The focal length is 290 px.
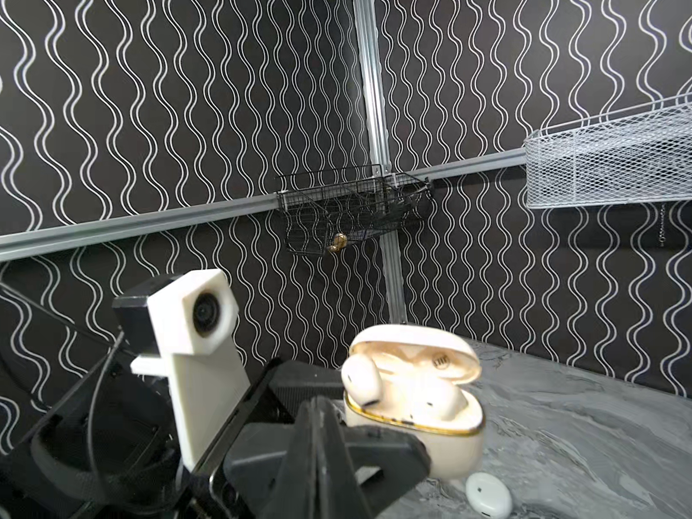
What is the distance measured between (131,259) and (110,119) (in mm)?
206

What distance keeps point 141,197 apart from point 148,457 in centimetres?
40.9

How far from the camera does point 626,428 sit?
1.548 feet

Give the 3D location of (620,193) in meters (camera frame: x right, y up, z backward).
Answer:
(0.368, 0.084, -0.434)

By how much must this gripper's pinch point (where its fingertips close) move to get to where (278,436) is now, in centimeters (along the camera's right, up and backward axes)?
(-1.8, -2.3, -2.9)

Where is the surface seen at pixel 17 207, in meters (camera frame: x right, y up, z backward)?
(-0.441, 0.065, -0.339)

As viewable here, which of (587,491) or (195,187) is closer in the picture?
(587,491)

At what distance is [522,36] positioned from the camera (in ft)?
1.916

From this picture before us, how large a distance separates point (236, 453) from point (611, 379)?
69.0 centimetres

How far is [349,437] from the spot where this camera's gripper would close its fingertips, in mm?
28

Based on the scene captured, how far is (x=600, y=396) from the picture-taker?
0.537m

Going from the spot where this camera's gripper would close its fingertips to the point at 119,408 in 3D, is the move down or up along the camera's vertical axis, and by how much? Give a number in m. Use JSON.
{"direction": "down", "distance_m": 0.035}

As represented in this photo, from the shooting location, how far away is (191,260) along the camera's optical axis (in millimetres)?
503

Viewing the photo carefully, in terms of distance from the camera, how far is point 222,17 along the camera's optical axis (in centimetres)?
51.1

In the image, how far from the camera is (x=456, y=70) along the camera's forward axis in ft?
2.209

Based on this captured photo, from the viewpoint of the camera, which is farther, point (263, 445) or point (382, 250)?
point (382, 250)

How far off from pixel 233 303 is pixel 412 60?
0.800m

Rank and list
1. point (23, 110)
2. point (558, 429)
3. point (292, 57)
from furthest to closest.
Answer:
point (292, 57) > point (558, 429) > point (23, 110)

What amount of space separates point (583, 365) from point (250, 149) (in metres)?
0.781

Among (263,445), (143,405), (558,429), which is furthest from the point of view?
(558,429)

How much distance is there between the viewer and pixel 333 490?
62 mm

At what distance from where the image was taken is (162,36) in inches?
17.45

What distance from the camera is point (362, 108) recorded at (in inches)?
31.50

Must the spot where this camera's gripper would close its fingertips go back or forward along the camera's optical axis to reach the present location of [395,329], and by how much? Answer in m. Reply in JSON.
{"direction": "forward", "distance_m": 0.035}

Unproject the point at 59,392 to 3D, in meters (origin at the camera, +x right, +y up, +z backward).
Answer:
(-0.421, -0.183, -0.385)

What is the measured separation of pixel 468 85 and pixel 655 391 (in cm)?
62.2

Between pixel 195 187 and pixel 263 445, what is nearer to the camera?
pixel 263 445
